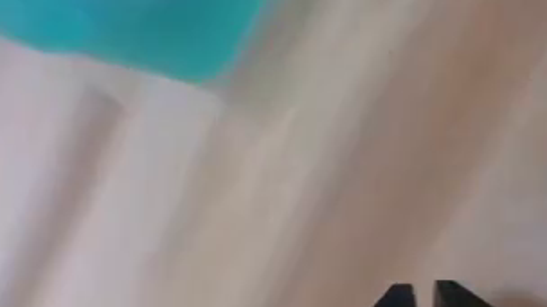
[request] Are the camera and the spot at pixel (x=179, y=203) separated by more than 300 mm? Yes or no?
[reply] no
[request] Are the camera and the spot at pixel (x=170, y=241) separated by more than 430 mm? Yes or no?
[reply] no
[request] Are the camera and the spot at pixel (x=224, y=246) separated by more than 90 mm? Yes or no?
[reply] yes
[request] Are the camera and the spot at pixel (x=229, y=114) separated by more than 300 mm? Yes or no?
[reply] no
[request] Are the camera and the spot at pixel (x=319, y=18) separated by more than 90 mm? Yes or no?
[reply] yes
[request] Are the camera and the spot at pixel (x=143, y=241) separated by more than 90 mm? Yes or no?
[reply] yes
